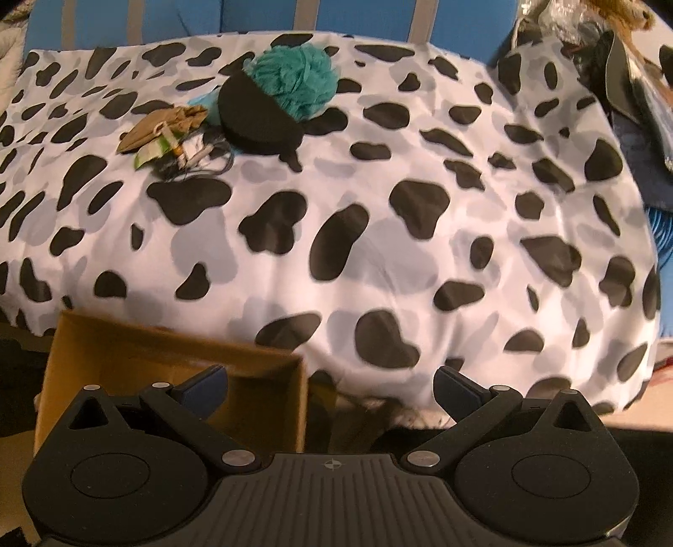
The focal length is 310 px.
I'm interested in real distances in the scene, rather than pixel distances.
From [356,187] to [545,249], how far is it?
0.255 meters

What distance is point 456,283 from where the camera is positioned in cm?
30.2

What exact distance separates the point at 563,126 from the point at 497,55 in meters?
0.222

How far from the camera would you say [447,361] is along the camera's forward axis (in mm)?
314

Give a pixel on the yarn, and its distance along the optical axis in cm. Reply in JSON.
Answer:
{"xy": [294, 80], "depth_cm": 33.8}

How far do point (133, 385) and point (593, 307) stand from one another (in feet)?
1.957

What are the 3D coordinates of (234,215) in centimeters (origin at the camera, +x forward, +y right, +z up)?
(31.4, -10.2, 8.2)

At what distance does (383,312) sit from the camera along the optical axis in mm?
302

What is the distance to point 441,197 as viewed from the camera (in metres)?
0.341

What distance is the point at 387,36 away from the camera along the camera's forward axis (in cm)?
45.5

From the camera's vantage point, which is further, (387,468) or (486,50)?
(486,50)

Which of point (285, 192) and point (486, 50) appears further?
point (486, 50)

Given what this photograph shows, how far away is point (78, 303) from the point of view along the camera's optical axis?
0.932ft

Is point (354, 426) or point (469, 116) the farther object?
point (469, 116)

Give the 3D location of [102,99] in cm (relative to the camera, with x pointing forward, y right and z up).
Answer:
(41.0, -45.8, 38.6)

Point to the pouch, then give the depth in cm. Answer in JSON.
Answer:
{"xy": [162, 124], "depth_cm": 29.5}

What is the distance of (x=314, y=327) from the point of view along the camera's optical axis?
302 mm

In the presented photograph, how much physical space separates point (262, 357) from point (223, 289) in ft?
0.270

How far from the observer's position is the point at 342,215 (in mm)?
312
